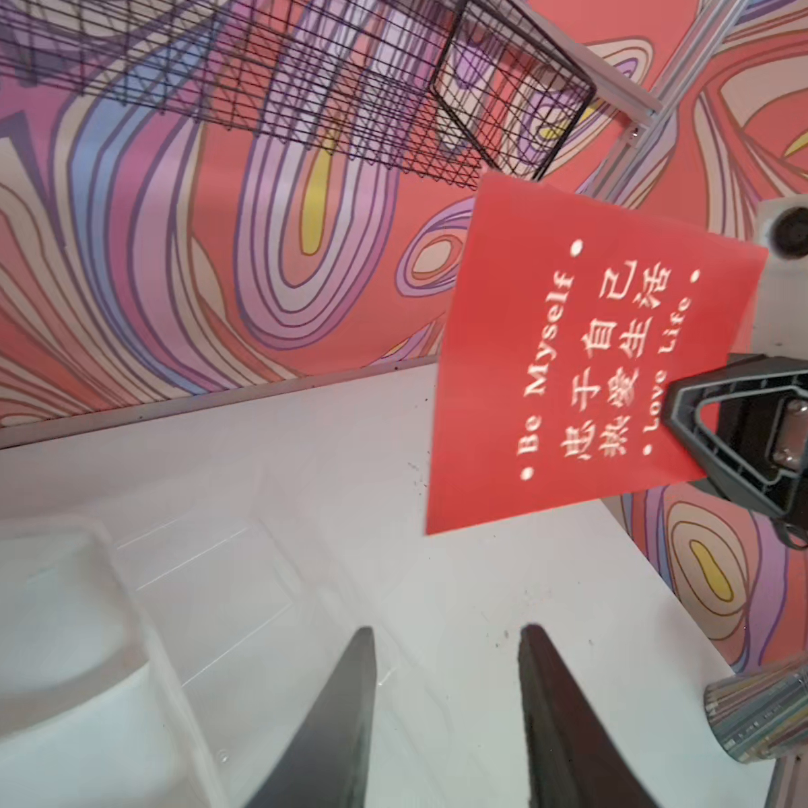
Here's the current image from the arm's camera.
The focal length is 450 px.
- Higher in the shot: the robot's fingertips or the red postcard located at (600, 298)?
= the red postcard located at (600, 298)
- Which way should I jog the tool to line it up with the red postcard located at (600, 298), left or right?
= right
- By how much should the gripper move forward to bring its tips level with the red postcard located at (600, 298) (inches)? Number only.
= 3.2
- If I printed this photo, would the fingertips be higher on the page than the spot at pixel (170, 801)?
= yes
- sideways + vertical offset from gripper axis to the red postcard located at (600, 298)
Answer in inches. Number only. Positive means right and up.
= 2.0, 1.9
